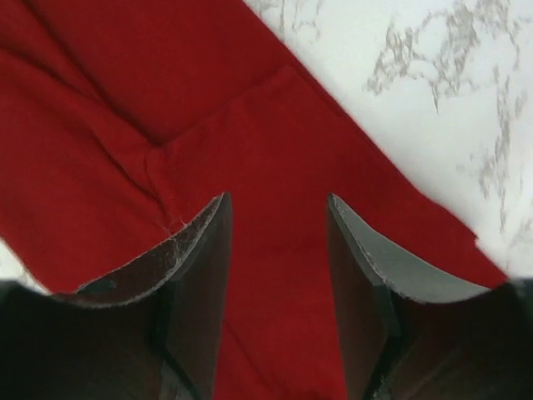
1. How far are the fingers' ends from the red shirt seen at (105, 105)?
15.6 cm
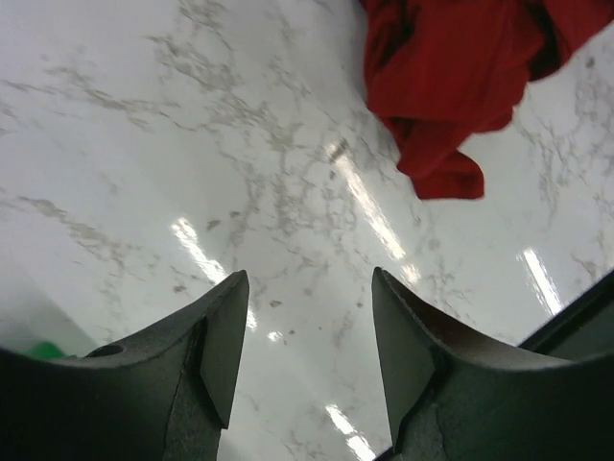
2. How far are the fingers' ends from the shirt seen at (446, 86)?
19.5 cm
